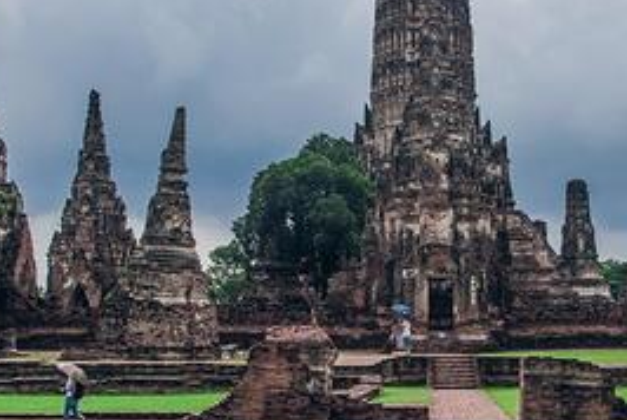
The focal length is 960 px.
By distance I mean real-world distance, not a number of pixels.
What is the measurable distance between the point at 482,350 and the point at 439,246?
3721mm

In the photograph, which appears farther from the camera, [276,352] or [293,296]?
[293,296]

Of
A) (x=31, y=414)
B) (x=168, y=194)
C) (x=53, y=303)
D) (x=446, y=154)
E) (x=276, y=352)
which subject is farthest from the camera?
(x=53, y=303)

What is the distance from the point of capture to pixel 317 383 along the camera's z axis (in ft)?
46.5

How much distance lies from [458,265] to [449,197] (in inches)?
91.6

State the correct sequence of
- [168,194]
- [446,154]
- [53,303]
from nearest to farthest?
[168,194]
[446,154]
[53,303]

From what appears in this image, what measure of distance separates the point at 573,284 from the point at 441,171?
14.8 metres

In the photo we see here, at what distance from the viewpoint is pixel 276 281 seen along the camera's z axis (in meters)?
46.1

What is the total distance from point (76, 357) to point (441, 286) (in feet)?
38.1

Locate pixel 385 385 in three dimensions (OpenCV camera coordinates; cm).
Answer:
(176, 426, 2317)

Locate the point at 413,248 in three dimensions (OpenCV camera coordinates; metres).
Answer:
(3.28, 1.27, 31.09)

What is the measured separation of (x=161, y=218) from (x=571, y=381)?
13975 mm

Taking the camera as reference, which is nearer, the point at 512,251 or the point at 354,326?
the point at 354,326

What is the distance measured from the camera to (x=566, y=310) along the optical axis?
34.4 metres

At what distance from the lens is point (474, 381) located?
2309 centimetres

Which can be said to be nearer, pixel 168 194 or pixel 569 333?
pixel 168 194

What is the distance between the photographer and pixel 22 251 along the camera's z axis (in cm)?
3653

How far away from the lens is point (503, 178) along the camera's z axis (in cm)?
4326

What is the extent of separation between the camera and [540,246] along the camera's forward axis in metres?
42.0

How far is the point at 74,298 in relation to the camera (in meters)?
42.7

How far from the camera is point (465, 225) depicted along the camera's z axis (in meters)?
31.2

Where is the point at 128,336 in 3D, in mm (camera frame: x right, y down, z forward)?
(-4673, 3227, 24923)

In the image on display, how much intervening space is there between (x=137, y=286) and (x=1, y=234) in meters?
10.1
